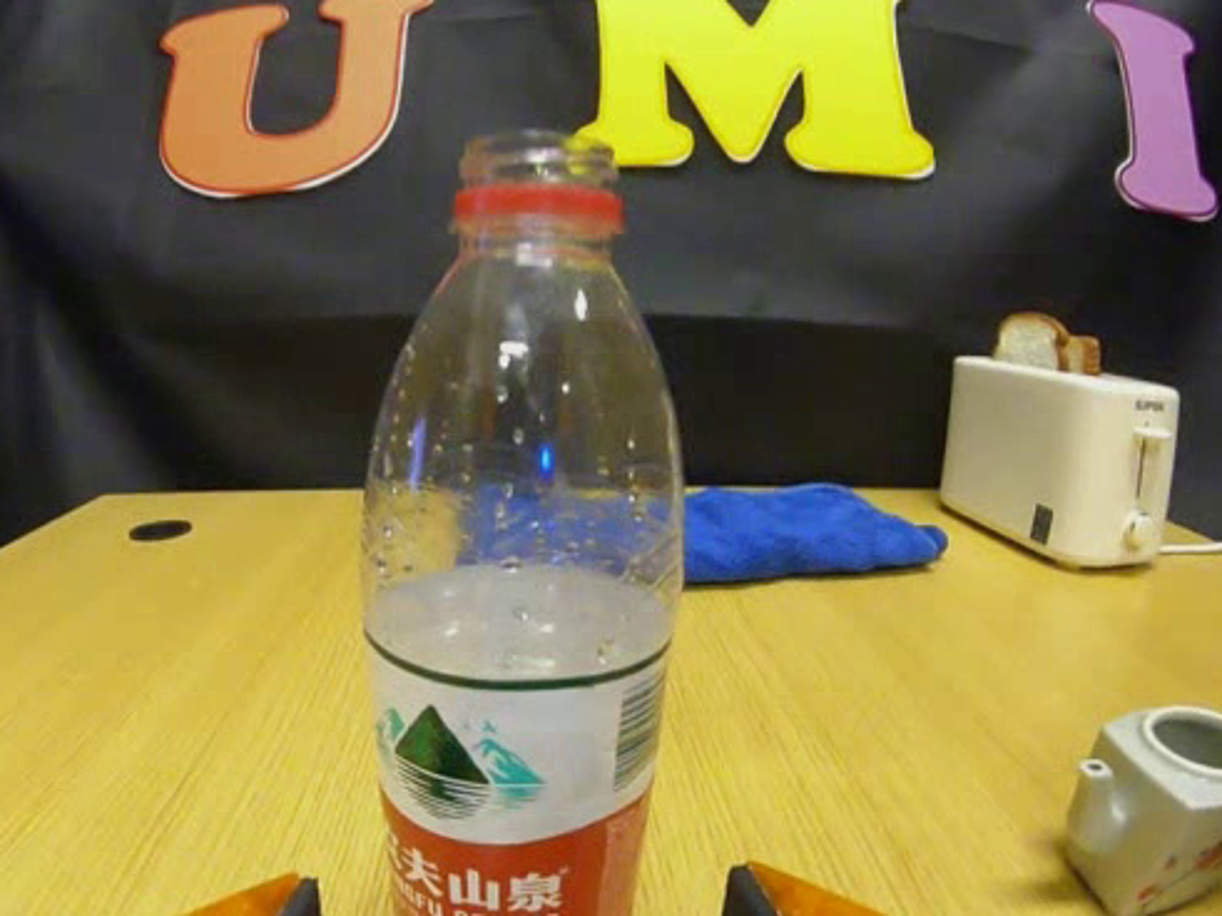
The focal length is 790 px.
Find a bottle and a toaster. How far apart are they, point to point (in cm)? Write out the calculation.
Bottle: at (518, 511), depth ≈ 12.3 cm
Toaster: at (1061, 436), depth ≈ 46.3 cm
Offset in the image plane ≈ 39.0 cm
Depth offset = 46.3 − 12.3 = 34.0 cm
Straight-line distance = √(offset in the image plane² + depth offset²) = √(39.0² + 34.0²) = 51.7 cm
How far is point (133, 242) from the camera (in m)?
0.663
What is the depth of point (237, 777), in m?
0.277
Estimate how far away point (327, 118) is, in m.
0.627
